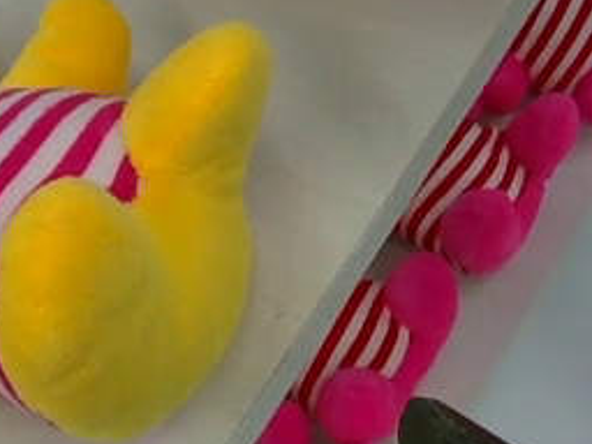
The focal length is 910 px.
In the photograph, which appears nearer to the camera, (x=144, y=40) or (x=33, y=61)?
(x=33, y=61)

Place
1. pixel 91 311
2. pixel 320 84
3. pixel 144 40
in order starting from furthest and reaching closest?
1. pixel 144 40
2. pixel 320 84
3. pixel 91 311

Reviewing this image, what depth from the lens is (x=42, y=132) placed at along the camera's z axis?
0.20 meters

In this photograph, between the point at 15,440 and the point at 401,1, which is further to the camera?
the point at 401,1

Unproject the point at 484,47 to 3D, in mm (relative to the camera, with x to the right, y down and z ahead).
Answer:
(54, -50, 280)

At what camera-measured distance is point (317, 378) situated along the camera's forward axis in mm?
470

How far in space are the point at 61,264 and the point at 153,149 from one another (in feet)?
0.13

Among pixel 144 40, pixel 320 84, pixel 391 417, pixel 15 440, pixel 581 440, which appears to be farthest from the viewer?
pixel 581 440

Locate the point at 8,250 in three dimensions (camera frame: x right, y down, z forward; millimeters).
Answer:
(-57, 6, 174)

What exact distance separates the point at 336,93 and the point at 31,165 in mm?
111

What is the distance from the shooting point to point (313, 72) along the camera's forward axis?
0.29m

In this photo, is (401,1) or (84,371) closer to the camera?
(84,371)

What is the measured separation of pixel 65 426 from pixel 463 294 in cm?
38.3

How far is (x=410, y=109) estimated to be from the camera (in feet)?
0.90

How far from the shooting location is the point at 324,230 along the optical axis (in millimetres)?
258

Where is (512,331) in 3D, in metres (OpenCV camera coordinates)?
(0.122, 0.064, 0.538)

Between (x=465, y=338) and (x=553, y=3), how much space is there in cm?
19.6

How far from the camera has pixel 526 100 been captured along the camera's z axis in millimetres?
576

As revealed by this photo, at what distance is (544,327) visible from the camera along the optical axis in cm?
59.5

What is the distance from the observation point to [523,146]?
1.720 ft

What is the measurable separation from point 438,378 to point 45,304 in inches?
14.91

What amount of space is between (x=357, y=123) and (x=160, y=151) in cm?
8.7

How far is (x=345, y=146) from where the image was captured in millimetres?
271
